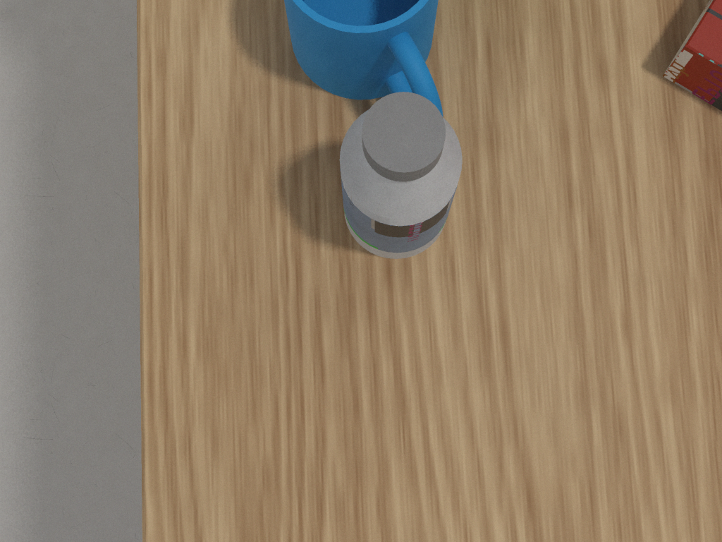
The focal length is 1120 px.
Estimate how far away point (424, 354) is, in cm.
50.5
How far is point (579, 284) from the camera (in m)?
0.510
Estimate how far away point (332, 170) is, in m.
0.520
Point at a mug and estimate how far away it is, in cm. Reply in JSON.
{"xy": [365, 48], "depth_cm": 46.3}
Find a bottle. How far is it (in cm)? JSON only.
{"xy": [399, 175], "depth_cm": 40.3}
